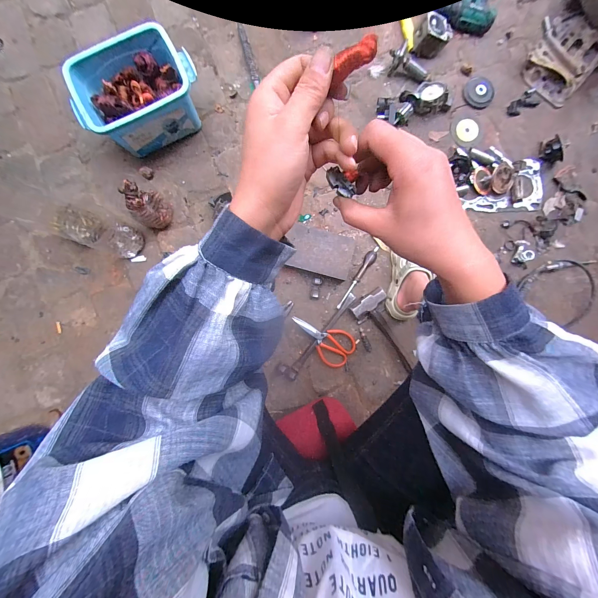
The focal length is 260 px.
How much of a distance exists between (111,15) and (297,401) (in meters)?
1.253

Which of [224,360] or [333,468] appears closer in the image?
[224,360]

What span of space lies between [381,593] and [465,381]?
0.600 feet

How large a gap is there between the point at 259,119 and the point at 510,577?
379 mm

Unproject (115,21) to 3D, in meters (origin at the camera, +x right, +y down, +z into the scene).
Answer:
(-0.534, -0.808, 0.763)

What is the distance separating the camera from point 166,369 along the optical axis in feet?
0.634

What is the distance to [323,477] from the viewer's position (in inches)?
16.93

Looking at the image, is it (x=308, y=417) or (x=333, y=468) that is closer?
(x=333, y=468)

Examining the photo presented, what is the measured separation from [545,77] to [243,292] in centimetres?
109.5

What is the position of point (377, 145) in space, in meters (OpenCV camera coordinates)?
(0.060, -0.117, 0.200)

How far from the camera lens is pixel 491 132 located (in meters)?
0.763

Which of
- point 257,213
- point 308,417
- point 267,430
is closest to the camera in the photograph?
point 257,213

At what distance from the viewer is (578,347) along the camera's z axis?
8.02 inches

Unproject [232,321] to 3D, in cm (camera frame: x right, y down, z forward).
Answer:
(-5.6, 1.9, 22.2)

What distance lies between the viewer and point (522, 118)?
754 mm

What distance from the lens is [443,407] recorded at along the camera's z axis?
0.285 metres

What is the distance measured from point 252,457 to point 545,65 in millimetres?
1195

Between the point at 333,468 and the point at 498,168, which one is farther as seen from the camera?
the point at 498,168

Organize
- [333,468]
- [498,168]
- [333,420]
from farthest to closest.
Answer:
[498,168]
[333,420]
[333,468]

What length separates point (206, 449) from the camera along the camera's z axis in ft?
0.689

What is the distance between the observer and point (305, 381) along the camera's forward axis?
763 millimetres

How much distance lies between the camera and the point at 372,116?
762 mm

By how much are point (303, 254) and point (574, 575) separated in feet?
2.122
